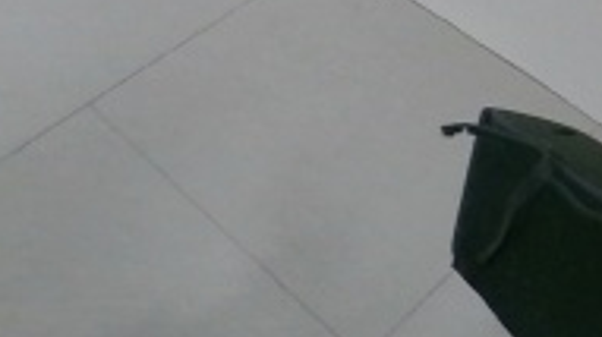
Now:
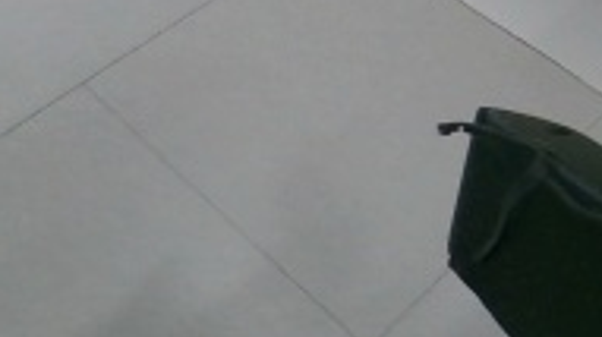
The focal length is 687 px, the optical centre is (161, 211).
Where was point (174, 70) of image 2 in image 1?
[177, 91]
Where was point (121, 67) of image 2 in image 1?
[125, 88]
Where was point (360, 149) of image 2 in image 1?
[356, 167]
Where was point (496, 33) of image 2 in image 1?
[487, 55]
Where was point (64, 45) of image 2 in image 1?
[71, 67]
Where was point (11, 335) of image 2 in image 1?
out of view
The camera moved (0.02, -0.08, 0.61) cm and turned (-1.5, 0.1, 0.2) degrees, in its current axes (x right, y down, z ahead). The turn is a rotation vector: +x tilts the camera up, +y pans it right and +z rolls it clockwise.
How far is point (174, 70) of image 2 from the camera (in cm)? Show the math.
Same point in image 1: (177, 91)
Lens distortion: small
With the camera's turn undone = (177, 91) rotated by (1.5, -0.1, -0.2) degrees = (175, 72)
Disparity in y = 72 - 70 = 2 px, too small to triangulate
Estimated depth ≈ 17.4 cm
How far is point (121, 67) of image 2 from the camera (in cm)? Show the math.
Same point in image 1: (125, 88)
Lens distortion: small
With the camera's turn undone = (125, 88) rotated by (1.5, -0.1, -0.2) degrees = (123, 69)
Disparity in x = 123 - 121 = 2 px, too small to triangulate
Estimated depth ≈ 17.5 cm
